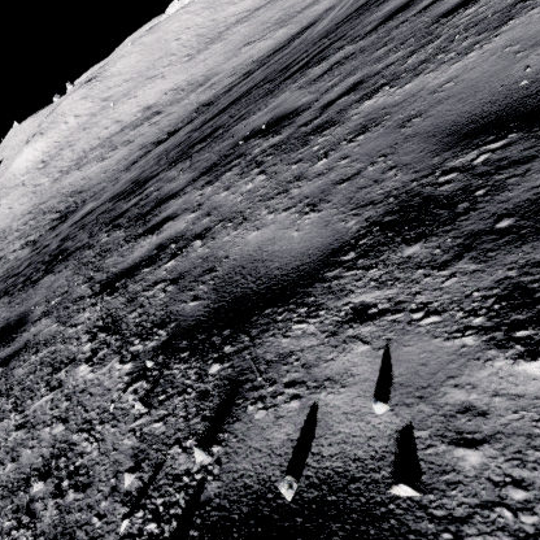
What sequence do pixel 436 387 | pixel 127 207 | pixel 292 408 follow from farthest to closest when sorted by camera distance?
pixel 127 207 > pixel 292 408 > pixel 436 387

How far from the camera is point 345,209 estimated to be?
214 cm

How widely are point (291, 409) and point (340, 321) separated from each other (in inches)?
14.5

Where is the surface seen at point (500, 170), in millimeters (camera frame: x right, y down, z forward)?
(839, -355, 1654)

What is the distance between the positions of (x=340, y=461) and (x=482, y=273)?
0.69 m

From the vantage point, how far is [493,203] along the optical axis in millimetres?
1513

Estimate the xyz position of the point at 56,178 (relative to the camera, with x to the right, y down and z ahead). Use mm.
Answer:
(-26727, -11238, 50819)

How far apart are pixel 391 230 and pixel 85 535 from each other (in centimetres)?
158

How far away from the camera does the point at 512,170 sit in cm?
161

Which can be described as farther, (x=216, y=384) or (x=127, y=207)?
(x=127, y=207)

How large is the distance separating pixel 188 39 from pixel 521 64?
70559 millimetres

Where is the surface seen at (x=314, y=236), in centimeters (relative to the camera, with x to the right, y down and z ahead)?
(21, -15, 210)

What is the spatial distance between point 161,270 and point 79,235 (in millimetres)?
7000

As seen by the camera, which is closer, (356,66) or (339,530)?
(339,530)

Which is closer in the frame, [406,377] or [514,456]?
[514,456]

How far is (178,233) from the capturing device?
149 inches

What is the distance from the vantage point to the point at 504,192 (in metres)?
1.53

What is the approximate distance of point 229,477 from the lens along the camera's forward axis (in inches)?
44.9

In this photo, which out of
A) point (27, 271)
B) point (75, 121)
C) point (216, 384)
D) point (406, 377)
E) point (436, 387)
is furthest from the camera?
point (75, 121)

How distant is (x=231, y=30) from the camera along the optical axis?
54.8 metres

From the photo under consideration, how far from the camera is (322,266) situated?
1816 mm

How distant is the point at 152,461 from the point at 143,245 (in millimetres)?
3116

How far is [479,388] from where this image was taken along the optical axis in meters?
0.97
